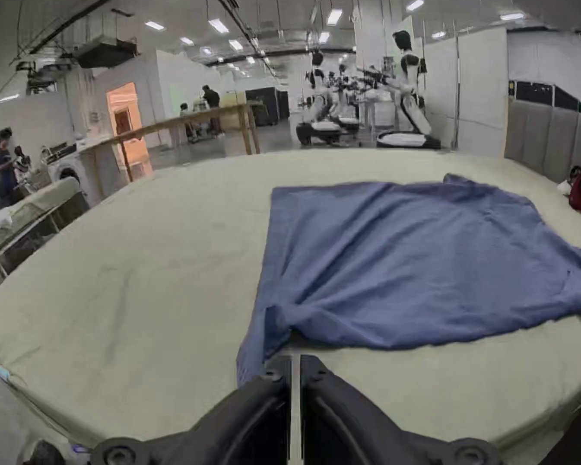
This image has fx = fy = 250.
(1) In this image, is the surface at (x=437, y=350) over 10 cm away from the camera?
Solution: yes
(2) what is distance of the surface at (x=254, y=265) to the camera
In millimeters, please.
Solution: roughly 337 mm
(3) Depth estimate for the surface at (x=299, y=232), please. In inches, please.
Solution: roughly 15.3 in
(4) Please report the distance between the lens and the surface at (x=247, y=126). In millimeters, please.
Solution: roughly 1824 mm
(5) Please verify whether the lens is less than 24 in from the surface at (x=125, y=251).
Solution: yes
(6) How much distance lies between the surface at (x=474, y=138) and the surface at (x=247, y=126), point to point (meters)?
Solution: roughly 2.762 m
